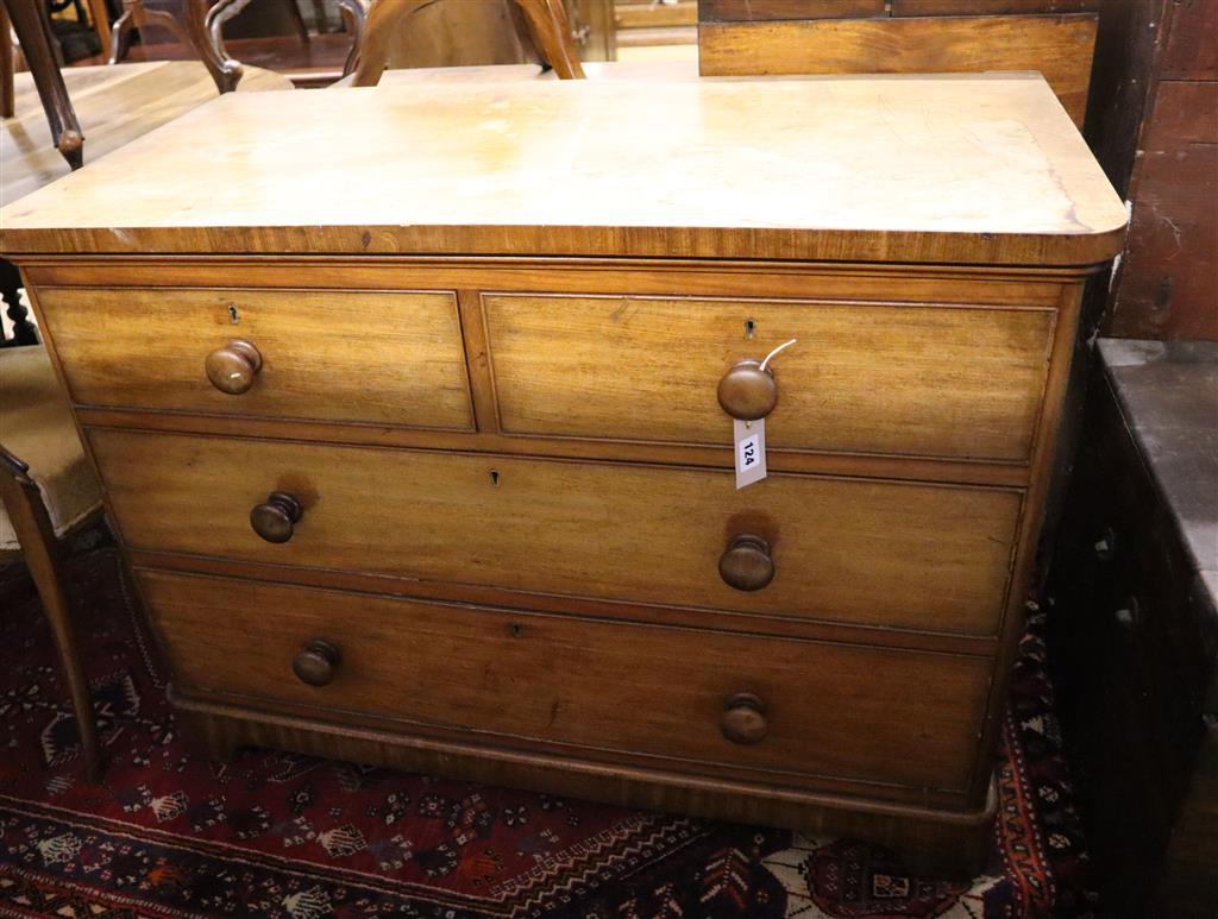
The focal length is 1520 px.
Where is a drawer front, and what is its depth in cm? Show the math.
Location: (578, 523)
Endpoints: (104, 479), (1010, 560)
Apparent span = √((1010 - 104)² + (560 - 479)²) = 910 px
Real span ≈ 97.0 cm
Distance = focal length × real span / apparent span = 1520 × 97.0 / 910 = 162.0 cm
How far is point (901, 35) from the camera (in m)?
1.877
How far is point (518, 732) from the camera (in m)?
1.821
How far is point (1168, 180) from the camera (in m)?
1.733
